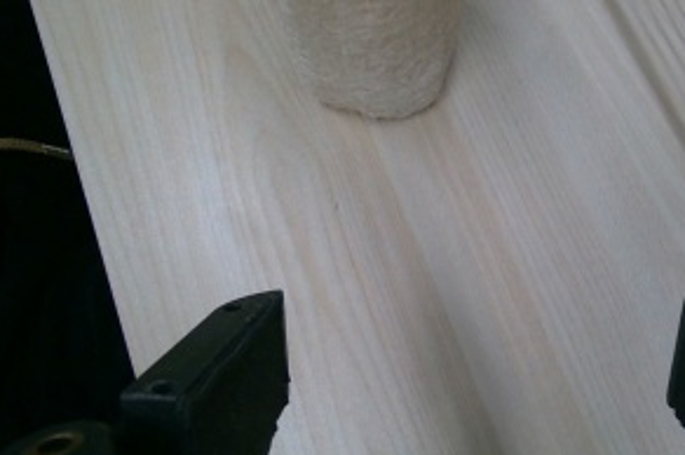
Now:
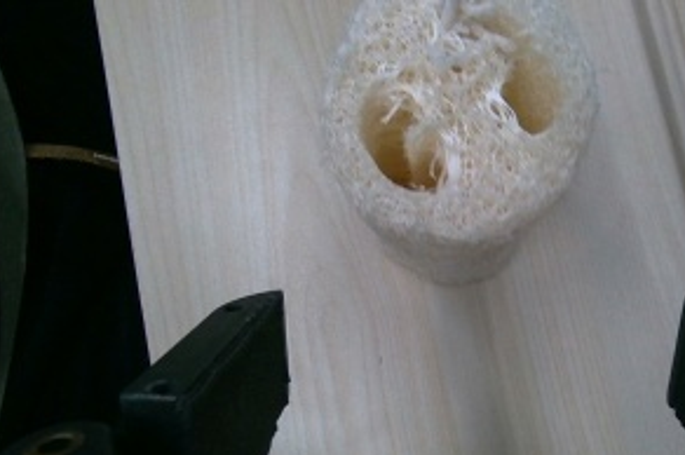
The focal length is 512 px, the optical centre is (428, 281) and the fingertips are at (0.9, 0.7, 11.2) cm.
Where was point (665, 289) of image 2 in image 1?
[621, 116]
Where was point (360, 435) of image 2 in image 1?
[327, 283]
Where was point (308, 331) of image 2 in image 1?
[261, 192]
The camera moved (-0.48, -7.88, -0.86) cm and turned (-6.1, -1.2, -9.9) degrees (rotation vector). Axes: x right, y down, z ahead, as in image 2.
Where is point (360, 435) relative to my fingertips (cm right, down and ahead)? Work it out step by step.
In image 1: (327, 283)
Lens distortion: small
With the camera's turn undone = (327, 283) rotated by (6.1, 1.2, 9.9) degrees = (343, 212)
Parallax in y = 212 - 435 = -223 px
Pixels from centre = 212 - 281 = -69 px
Depth = (focal length · move down - pixels from centre · move ahead) / parallax = (512 · (-7.88) - (-69) · (-0.86)) / (-223) = (-4034.56 - 59.34) / (-223) = -4093.9 / (-223) = 18.4 cm
Right of the camera = (x - centre x) · depth / focal length = (360 - 428) · 18.4 / 512 = -2.4 cm
Down from the camera = (y - centre y) · depth / focal length = (435 - 281) · 18.4 / 512 = 5.5 cm
From the fingertips = (right, down, depth) - fingertips = (-2.4, 5.5, 18.4) - (0.9, 0.7, 11.2) = (-3.3, 4.8, 7.2) cm
Between the fingers? no
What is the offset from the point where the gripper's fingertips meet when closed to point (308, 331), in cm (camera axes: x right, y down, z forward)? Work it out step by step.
In image 1: (261, 192)
Lens distortion: small
With the camera's turn undone = (261, 192) rotated by (6.1, 1.2, 9.9) degrees = (291, 108)
Parallax in y = 108 - 331 = -223 px
Pixels from centre = 108 - 281 = -173 px
Depth = (focal length · move down - pixels from centre · move ahead) / parallax = (512 · (-7.88) - (-173) · (-0.86)) / (-223) = (-4034.56 - 148.78) / (-223) = -4183.34 / (-223) = 18.8 cm
Right of the camera = (x - centre x) · depth / focal length = (308 - 428) · 18.8 / 512 = -4.4 cm
Down from the camera = (y - centre y) · depth / focal length = (331 - 281) · 18.8 / 512 = 1.8 cm
From the fingertips = (right, down, depth) - fingertips = (-4.4, 1.8, 18.8) - (0.9, 0.7, 11.2) = (-5.3, 1.1, 7.6) cm
Between the fingers? no
